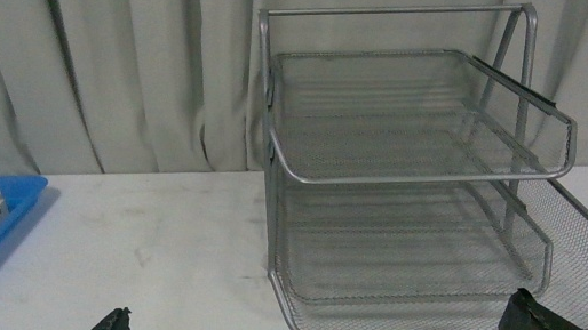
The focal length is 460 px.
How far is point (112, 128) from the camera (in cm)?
68.7
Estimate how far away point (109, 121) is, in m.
0.681
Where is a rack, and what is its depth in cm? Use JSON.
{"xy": [416, 206], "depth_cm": 63.0}
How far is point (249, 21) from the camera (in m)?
0.597
